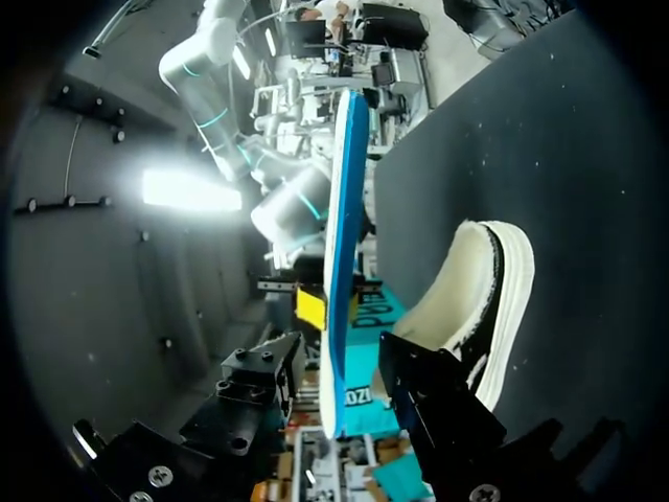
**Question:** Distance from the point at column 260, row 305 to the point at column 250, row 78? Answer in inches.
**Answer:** Roughly 211.6 inches in a straight line.

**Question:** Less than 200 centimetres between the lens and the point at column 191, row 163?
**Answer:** nope

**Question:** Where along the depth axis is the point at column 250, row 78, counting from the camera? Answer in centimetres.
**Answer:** Looks like 327.8 centimetres.

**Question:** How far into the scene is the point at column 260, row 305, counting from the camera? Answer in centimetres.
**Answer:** Roughly 515.5 centimetres from the viewpoint.

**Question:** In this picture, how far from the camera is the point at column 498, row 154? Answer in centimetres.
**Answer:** I'd estimate 15.8 centimetres.

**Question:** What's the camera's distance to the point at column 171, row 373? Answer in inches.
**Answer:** Looks like 80.5 inches.

